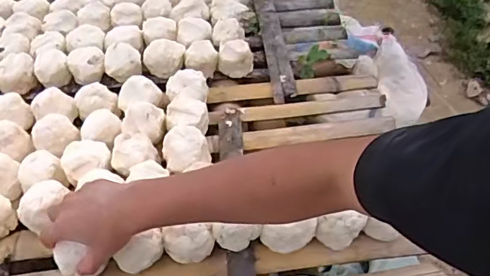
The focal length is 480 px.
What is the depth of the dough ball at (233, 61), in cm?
91.2
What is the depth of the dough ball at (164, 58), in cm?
90.7
